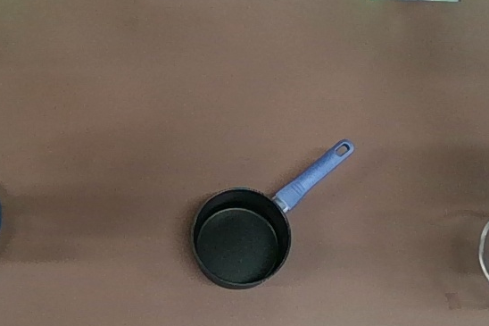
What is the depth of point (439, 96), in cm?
116.9
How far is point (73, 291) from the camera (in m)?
1.048
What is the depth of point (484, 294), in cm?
104.1
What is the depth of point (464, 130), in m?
1.147
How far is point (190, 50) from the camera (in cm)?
120.6
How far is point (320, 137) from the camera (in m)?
1.144
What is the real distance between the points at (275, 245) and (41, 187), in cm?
45.3
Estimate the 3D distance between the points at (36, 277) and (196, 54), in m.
0.549
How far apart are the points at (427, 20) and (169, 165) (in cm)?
63.4
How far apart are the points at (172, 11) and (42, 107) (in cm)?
33.9
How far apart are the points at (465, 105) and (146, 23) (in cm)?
66.5
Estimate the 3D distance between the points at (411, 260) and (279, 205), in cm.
26.9
